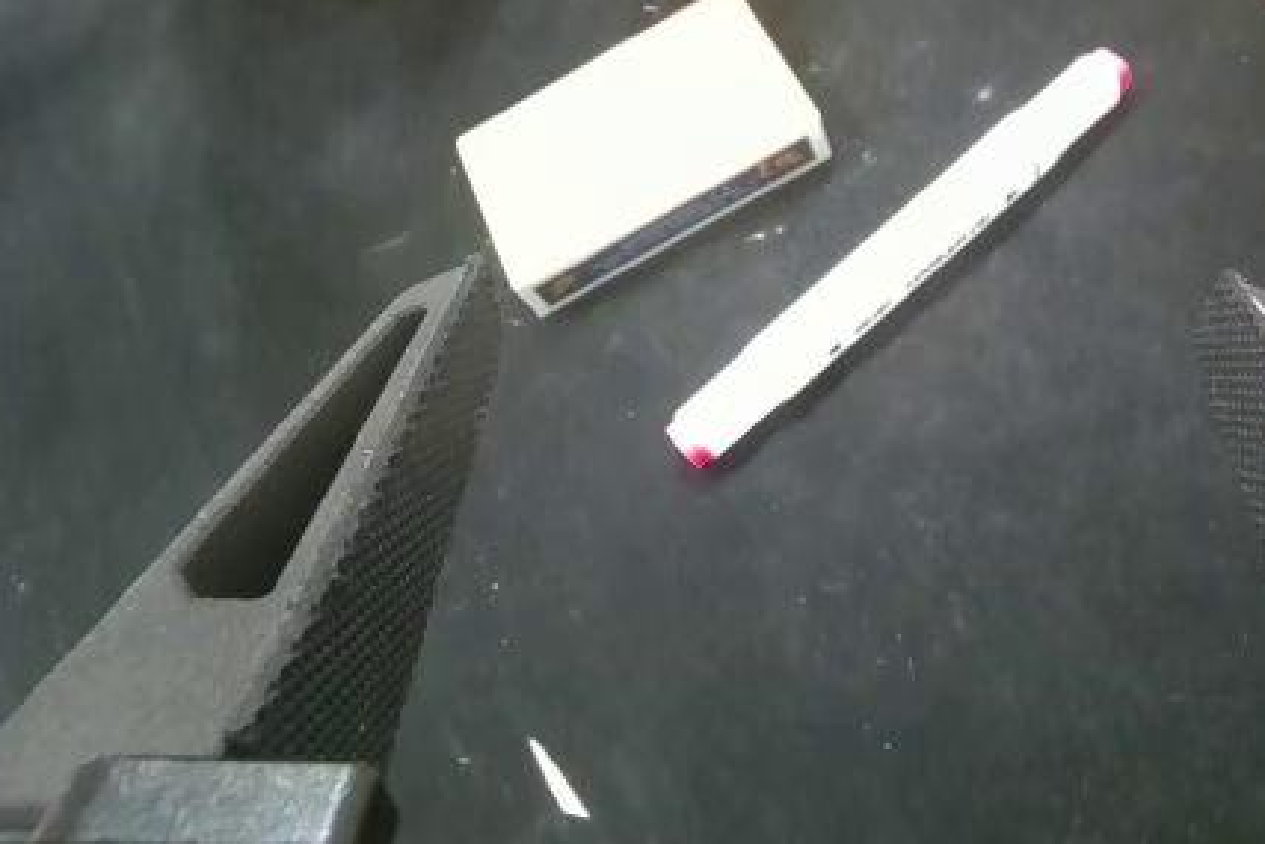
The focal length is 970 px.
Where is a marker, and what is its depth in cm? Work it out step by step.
Pixel: (902, 259)
Opposite edges: (679, 451), (1123, 63)
Size in pixels = sqrt((1123 - 679)^2 + (451 - 63)^2) = 590 px
Real size: about 15.0 cm
Distance from the camera = focal length * real size / size in pixels = 970 * 15.0 / 590 = 24.7 cm
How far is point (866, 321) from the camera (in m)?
0.240
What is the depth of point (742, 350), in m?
0.254
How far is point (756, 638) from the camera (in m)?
0.222
